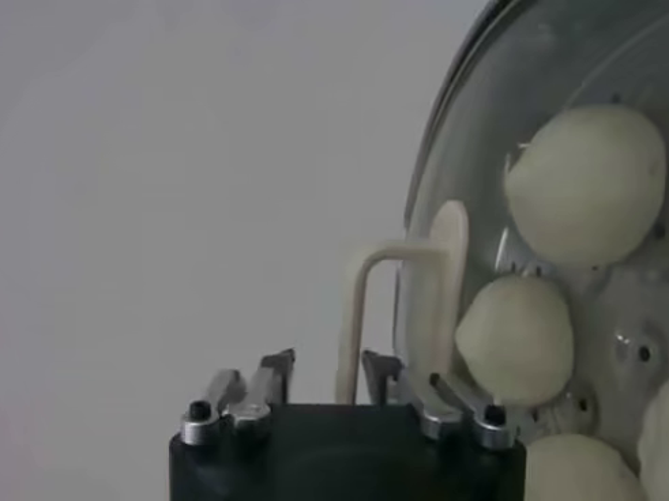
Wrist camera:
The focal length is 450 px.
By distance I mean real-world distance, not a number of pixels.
* **Distance (pixel (314, 19), pixel (192, 334)):** 37 centimetres
* **distance between pixel (236, 134) and pixel (541, 306):** 36 centimetres
* **farther from camera (pixel (541, 306) vs pixel (269, 194)):** pixel (269, 194)
